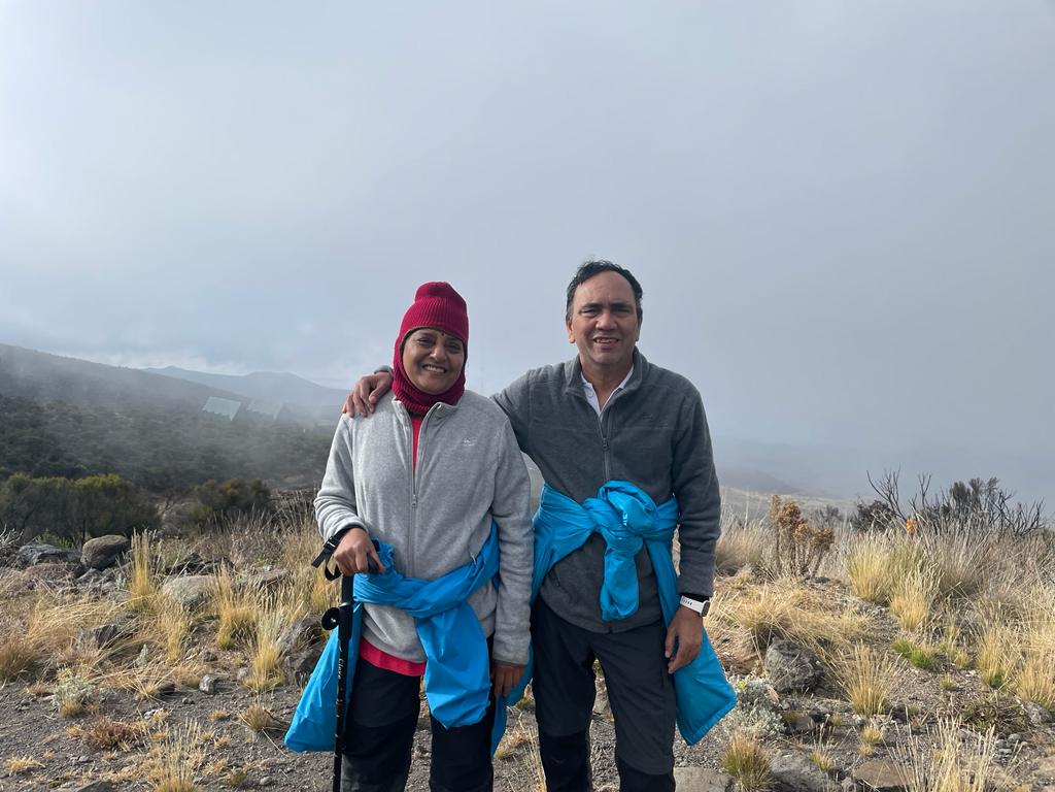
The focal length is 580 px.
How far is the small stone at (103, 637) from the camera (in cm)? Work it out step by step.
Edge pixels: (79, 645), (126, 628)
Real size ≈ 37.1 cm
Apparent size = √((126 − 79)² + (645 − 628)²) = 50 px
Depth = focal length × real size / apparent size = 580 × 37.1 / 50 = 430.4 cm
